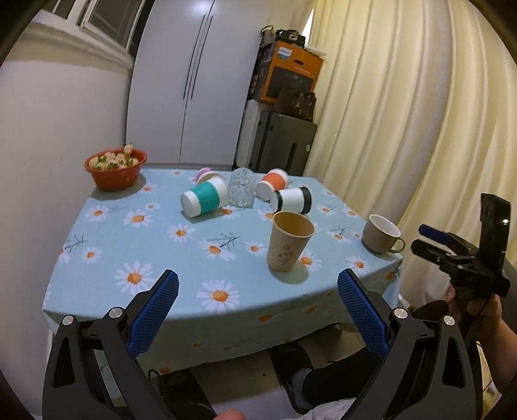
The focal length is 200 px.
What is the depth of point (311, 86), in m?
1.35
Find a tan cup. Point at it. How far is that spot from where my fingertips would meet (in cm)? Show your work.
Where the fingertips would meet: pixel (259, 268), depth ≈ 13.1 cm
Tan cup: pixel (297, 226), depth ≈ 34.1 cm
Ahead = object depth - fingertip depth = 34.1 - 13.1 = 21.0 cm
Right of the fingertips ≈ 6.5 cm
Down from the fingertips ≈ -1.7 cm
Straight-line distance = √(ahead² + right² + down²) = √(21.0² + 6.5² + (-1.7)²) = 22.0 cm
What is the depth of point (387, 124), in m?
0.87
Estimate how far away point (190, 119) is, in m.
1.46
